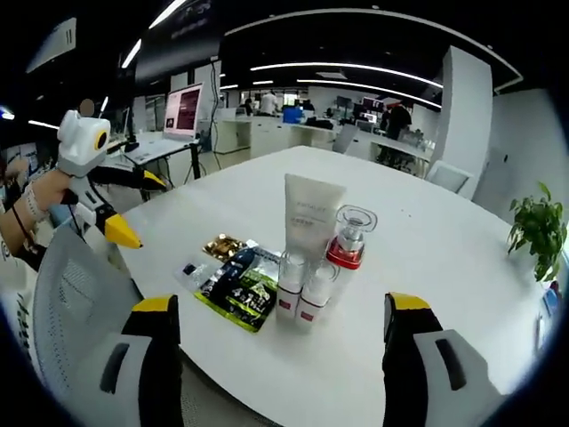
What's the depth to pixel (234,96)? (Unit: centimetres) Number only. 470.0
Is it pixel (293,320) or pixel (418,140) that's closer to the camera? pixel (293,320)
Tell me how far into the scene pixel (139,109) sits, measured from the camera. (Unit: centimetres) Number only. 341.6
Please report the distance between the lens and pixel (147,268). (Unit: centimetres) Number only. 28.5
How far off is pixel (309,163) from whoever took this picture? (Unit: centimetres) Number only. 85.8
